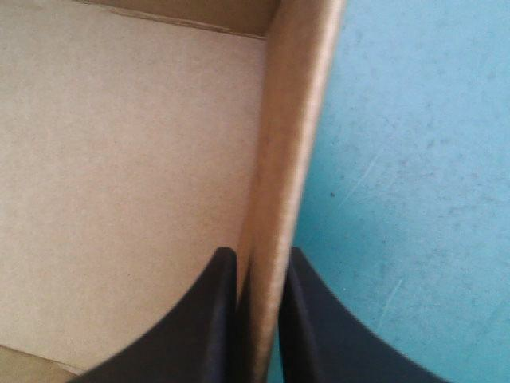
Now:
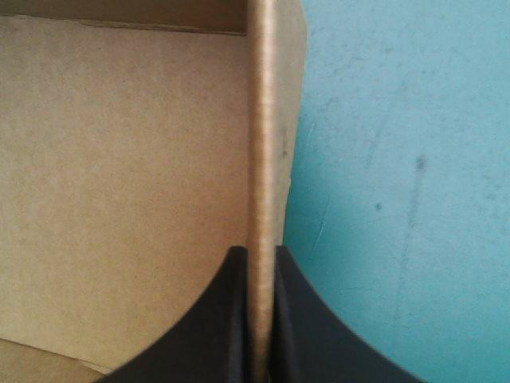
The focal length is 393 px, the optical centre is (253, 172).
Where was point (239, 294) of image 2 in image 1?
on the gripper
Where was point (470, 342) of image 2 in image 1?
out of view
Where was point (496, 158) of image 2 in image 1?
out of view
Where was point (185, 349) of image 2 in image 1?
on the gripper
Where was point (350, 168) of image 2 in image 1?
[440, 356]
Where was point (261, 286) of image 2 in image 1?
moved
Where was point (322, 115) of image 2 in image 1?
[414, 270]
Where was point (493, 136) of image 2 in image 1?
out of view
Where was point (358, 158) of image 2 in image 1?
[455, 344]
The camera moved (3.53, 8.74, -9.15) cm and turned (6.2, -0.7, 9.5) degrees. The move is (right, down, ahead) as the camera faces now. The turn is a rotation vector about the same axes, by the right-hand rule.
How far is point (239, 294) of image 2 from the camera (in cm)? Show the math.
In image 1: it moves with the camera, so can't triangulate
Depth by eye ≈ 9.0 cm
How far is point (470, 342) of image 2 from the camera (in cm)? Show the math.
In image 1: out of view, so can't triangulate
Depth by eye ≈ 24.3 cm
